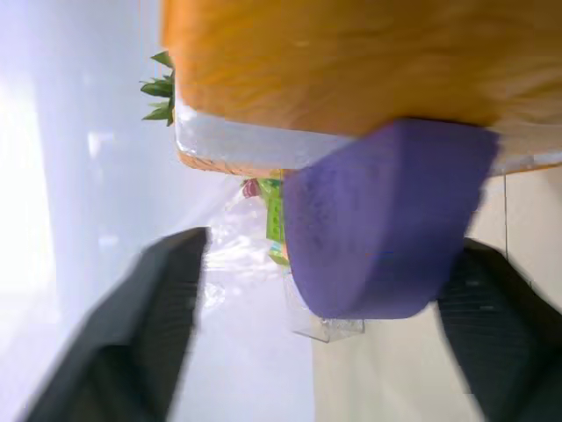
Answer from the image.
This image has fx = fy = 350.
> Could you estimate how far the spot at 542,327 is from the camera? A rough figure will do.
62 mm
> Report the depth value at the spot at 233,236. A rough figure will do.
471 mm
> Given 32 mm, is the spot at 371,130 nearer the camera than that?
no
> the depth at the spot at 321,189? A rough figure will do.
89 mm
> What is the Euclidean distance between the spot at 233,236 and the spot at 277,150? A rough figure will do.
395 mm
